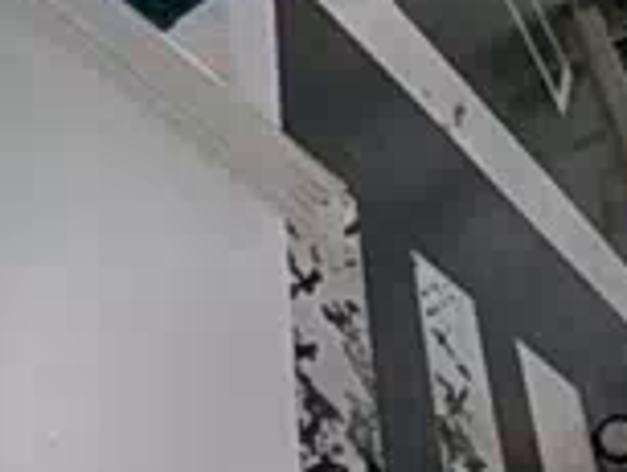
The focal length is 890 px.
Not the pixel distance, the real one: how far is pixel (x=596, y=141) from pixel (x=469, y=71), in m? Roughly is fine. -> 2.4
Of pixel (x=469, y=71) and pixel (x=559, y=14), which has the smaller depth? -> pixel (x=469, y=71)
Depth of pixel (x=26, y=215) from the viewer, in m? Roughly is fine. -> 0.4
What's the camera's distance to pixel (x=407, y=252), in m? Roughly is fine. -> 2.9
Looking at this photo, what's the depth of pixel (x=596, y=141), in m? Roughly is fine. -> 6.4
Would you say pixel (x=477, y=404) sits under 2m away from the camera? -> No.
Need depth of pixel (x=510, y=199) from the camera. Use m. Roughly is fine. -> 4.0
